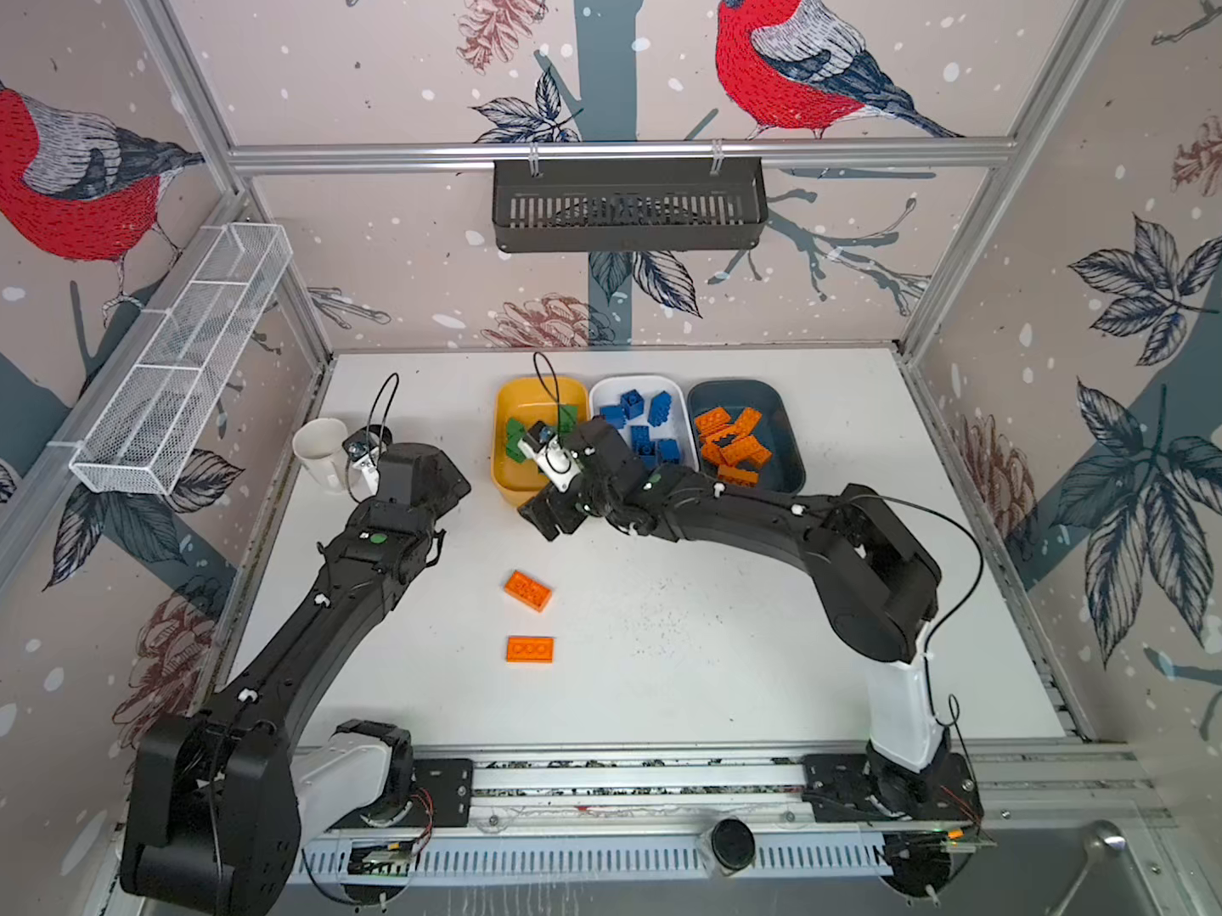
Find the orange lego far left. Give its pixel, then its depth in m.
(522, 587), 0.907 m
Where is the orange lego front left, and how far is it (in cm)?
(520, 648), 85.4 cm
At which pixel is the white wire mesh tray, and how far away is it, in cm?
(224, 283), 89.4 cm
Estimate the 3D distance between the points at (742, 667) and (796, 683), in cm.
7.3
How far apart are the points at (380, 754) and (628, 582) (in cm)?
41.6
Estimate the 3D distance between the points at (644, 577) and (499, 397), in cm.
39.2
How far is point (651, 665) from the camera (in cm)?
84.6
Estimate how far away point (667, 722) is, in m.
0.81
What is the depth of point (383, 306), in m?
1.21
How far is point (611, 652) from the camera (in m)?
0.86
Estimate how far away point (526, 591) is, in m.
0.91
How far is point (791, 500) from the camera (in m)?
0.58
